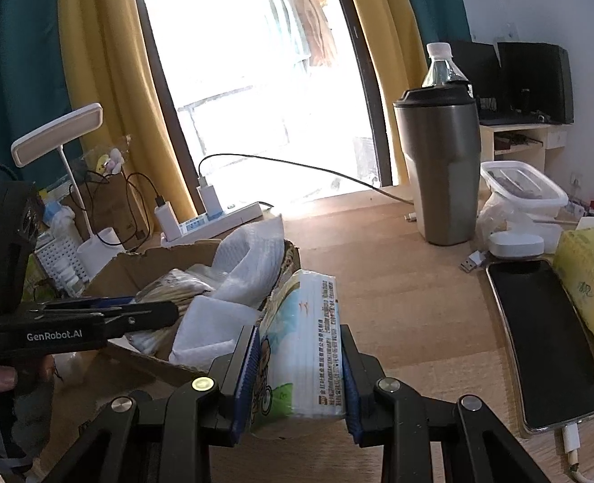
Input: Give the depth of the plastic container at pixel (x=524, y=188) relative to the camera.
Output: I'd say 11.4 in.
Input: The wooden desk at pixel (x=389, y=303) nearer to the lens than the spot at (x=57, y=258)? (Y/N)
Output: Y
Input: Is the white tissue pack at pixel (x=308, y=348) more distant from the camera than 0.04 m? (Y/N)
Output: Y
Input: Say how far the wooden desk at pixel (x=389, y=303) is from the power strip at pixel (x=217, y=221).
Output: It comes to 13.0 in.
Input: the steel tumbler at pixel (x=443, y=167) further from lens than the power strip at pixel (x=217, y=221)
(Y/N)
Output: N
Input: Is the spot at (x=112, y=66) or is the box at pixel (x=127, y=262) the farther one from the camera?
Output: The spot at (x=112, y=66) sits farther back.
